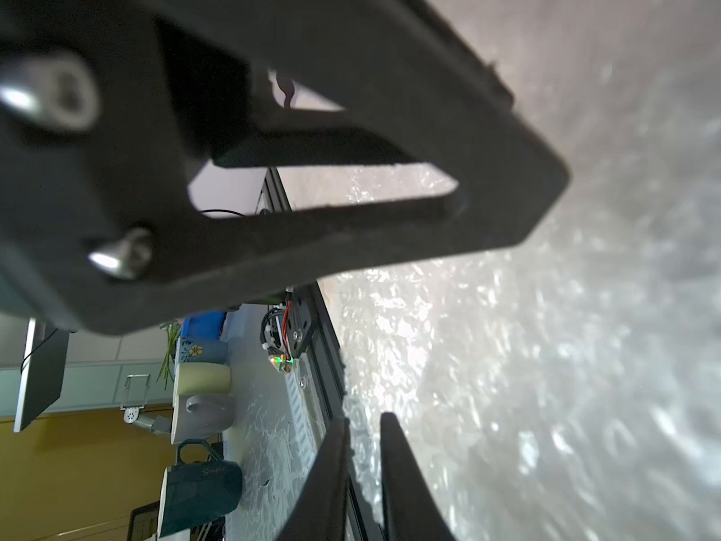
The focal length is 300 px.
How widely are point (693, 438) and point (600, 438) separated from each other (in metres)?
0.028

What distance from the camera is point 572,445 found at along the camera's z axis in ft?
0.426

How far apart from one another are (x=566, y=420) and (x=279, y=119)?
0.526 feet

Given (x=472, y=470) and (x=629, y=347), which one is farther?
(x=472, y=470)

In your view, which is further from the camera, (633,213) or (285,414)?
(285,414)

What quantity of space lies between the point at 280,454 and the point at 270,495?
2.42 inches

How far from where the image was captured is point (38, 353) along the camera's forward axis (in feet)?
2.233

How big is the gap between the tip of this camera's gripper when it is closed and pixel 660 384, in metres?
0.108

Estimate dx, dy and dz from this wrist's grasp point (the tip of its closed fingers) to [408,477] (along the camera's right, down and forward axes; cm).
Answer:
(0.9, -0.5, -2.7)

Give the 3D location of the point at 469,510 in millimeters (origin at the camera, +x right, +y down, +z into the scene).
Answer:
(60, 122, 168)

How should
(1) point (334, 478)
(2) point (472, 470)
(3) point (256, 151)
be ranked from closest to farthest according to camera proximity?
(1) point (334, 478) → (3) point (256, 151) → (2) point (472, 470)

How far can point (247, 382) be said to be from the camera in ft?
1.878

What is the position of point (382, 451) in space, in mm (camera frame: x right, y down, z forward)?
(6, 44, 80)

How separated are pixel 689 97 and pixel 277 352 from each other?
412mm

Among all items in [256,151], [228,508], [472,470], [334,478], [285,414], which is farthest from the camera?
[228,508]

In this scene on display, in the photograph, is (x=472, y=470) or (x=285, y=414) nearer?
(x=472, y=470)

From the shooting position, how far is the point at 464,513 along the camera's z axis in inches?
6.71

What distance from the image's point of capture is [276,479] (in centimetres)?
39.6

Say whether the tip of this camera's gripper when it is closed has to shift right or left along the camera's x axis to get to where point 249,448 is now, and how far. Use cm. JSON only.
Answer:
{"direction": "left", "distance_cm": 18.4}

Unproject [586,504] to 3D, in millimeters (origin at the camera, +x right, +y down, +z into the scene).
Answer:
(92, 89, 124)

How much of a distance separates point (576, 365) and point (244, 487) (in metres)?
0.558

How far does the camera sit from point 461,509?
172 millimetres

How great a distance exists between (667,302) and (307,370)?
323 mm

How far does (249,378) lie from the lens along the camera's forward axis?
1.866 feet

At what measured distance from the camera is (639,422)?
0.113 meters

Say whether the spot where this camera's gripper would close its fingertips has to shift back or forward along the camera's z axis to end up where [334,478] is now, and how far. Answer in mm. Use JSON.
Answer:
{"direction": "back", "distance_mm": 26}

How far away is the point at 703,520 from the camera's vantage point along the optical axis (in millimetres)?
98
